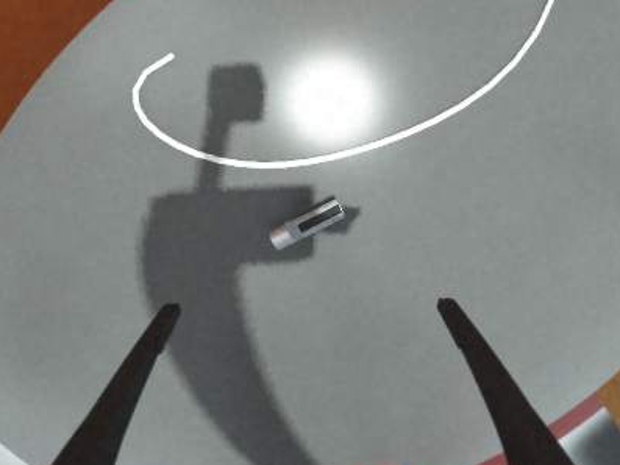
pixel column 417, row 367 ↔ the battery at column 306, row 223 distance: 0.198 metres
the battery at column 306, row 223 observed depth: 0.200 metres
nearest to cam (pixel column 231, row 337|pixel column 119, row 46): Pixel column 119, row 46
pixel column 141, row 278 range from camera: 0.225 metres
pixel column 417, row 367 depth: 0.284 metres
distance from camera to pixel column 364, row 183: 0.205 metres
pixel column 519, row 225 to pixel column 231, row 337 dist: 0.264 metres
